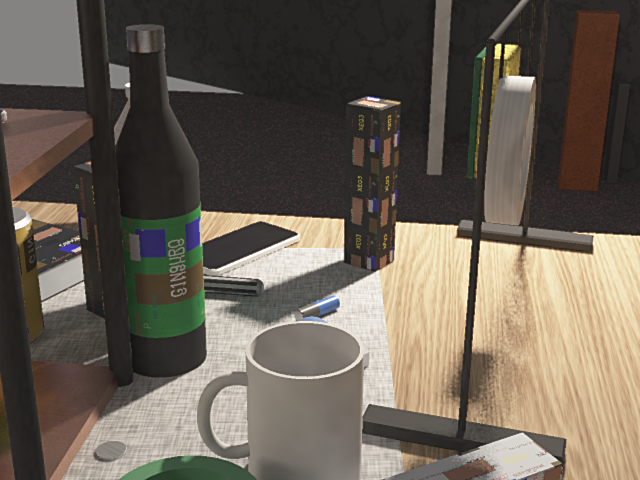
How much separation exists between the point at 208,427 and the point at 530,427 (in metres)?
0.270

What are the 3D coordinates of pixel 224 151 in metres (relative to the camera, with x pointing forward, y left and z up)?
(4.288, 0.435, 0.403)

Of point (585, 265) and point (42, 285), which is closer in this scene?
point (42, 285)

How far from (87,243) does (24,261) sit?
0.250 ft

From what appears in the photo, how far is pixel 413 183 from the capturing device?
3.891 m

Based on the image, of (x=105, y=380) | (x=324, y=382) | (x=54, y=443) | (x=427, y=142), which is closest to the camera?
(x=324, y=382)

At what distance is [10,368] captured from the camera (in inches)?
23.57

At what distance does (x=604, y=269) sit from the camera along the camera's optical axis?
1.064 metres

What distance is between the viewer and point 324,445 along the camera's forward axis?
2.152 feet

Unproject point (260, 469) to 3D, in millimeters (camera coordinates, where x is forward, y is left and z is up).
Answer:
(677, 43, -165)

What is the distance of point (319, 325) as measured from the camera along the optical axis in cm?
70.8

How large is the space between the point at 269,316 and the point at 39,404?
25.9cm

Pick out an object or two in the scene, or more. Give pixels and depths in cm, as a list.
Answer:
- mug (294, 407): 64.2 cm
- bottle (159, 220): 78.0 cm

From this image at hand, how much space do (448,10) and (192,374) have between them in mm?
3126

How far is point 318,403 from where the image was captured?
2.104 feet

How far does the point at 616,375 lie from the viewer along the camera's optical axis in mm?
847

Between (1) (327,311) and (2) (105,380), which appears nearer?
(2) (105,380)

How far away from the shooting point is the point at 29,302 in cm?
87.5
